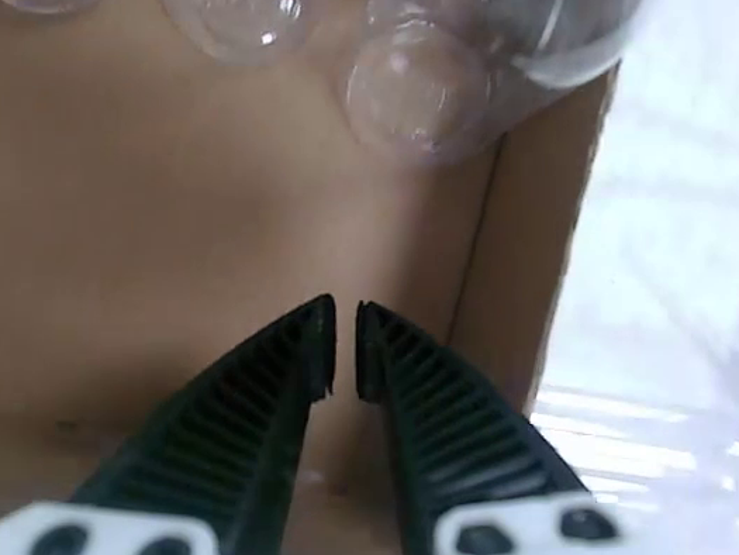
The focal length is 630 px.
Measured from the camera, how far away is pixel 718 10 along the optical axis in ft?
0.630

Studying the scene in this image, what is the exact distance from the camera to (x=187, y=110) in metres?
0.172

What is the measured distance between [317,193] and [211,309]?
0.043 m

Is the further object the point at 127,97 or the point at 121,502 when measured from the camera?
the point at 127,97

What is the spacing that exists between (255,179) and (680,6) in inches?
5.49

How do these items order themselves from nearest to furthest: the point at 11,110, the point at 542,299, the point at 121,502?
the point at 121,502 < the point at 542,299 < the point at 11,110

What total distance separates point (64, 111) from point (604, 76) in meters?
0.135

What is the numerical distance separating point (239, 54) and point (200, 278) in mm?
62

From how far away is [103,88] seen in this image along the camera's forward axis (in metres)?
0.169

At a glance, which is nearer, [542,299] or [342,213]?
[542,299]

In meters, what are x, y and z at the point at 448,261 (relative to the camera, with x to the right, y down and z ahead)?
(0.022, -0.005, 0.180)

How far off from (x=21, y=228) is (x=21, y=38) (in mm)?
50

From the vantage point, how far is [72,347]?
0.167 metres

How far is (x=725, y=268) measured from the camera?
0.190 meters

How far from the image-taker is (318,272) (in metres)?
0.177

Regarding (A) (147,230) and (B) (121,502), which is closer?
(B) (121,502)

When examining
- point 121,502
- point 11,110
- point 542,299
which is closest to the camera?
point 121,502

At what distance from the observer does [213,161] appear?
0.173 meters

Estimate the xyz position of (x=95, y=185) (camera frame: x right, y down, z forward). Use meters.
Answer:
(-0.072, -0.024, 0.169)

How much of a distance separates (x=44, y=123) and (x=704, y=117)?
0.619ft

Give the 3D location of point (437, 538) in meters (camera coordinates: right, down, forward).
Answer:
(0.008, 0.031, 0.078)

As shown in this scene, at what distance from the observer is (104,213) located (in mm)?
169

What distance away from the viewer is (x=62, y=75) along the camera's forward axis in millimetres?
168
